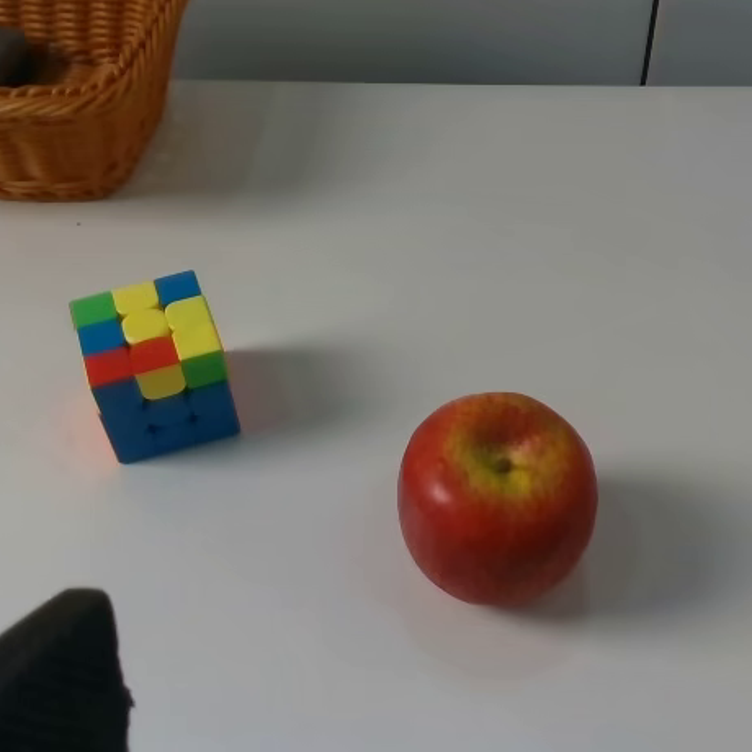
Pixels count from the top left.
To be level with the apple, the gripper must still advance 20.7 cm.
